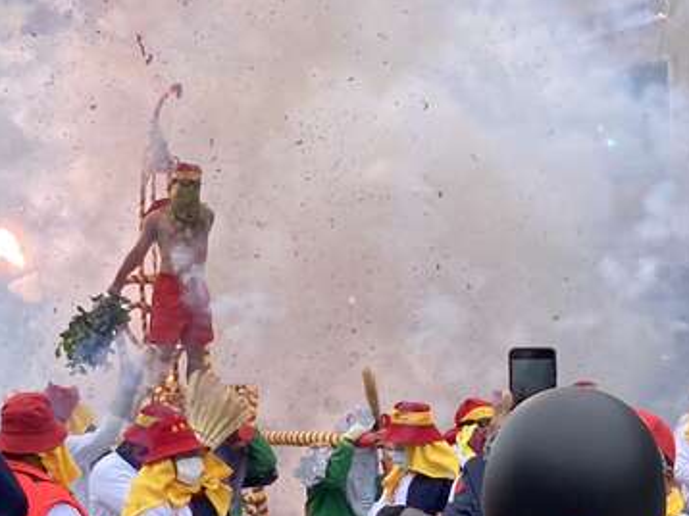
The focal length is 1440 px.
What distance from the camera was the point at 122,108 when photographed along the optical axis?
1438 centimetres

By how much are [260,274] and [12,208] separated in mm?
3328

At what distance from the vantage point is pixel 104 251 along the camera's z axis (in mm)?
15057

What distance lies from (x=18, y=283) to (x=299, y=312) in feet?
11.9

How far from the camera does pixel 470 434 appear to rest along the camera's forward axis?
27.3 ft

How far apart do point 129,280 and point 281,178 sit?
3.57 m

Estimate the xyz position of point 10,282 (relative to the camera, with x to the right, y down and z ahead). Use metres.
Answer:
(-3.87, 0.28, 16.68)

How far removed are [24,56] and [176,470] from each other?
33.0ft

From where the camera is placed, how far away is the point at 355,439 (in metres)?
7.96

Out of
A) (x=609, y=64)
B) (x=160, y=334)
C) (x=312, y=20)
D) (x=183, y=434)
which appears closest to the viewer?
(x=183, y=434)

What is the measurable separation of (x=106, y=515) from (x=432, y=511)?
189 centimetres

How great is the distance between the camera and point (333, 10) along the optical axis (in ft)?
46.9

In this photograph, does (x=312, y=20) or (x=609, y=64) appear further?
(x=609, y=64)

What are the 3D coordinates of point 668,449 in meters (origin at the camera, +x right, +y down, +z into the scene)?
(0.95, 0.56, 4.25)

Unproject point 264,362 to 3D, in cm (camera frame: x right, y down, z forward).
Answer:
(-80, 105, 1448)

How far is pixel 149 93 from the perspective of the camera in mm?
14365

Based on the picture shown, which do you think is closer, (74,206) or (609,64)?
(74,206)

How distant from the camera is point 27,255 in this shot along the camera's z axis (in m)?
16.1

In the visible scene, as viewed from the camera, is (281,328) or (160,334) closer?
(160,334)

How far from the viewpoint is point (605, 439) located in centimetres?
204

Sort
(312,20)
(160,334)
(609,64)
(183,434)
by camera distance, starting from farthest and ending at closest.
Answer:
1. (609,64)
2. (312,20)
3. (160,334)
4. (183,434)

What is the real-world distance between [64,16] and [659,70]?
9.39m

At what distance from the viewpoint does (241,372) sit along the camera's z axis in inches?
568
